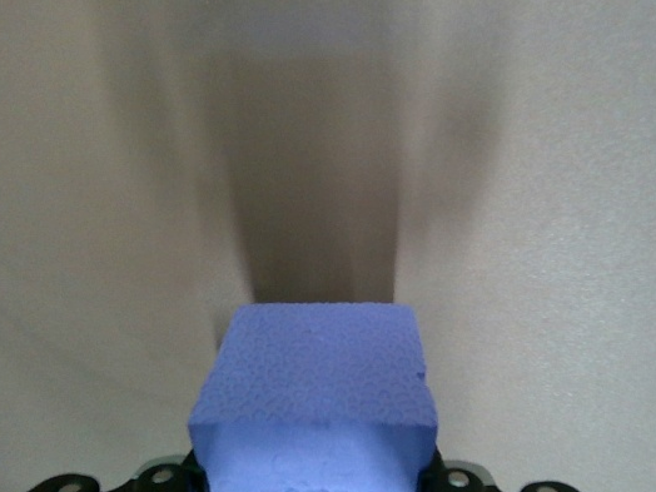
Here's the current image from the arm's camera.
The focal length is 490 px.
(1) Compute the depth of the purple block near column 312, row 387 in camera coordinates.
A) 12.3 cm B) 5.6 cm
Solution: A
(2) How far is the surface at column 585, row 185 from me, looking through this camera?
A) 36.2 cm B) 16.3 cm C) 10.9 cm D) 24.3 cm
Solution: B
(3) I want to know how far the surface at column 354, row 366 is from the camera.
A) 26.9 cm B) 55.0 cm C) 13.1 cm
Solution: C
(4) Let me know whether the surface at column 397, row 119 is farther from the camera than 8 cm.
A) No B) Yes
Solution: B
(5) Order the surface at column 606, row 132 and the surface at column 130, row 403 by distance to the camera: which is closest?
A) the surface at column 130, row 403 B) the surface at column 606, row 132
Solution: B
